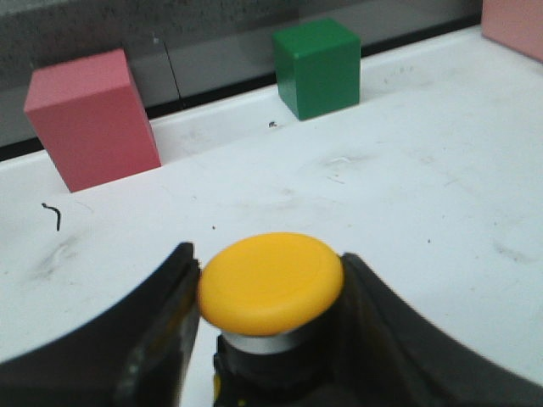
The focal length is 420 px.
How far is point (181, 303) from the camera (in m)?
0.095
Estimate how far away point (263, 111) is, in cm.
31.9
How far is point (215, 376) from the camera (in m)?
0.114
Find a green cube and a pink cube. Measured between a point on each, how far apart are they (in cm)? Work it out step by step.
Green cube: at (317, 52), depth ≈ 27.4 cm
Pink cube: at (83, 108), depth ≈ 23.8 cm
Gap in the image plane ≈ 14.4 cm
Depth gap = 27.4 - 23.8 = 3.6 cm
Total distance = √(gap in the image plane² + depth gap²) = √(14.4² + 3.6²) = 14.8 cm
